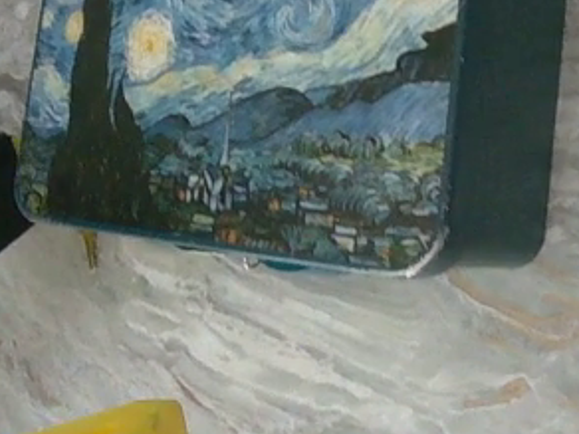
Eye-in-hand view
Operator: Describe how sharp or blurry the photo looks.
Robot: The photo is somewhat soft and grainy, with fine details slightly blurred.
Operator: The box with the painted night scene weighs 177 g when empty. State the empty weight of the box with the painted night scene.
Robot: The box weighs 177 g when empty.
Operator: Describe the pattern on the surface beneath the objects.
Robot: It has a marbled pattern of grey and white streaks with some brownish veins.
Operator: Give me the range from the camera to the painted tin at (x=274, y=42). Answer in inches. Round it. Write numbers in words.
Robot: Nine inches
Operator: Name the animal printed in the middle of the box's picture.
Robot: No animal; it shows a village landscape.
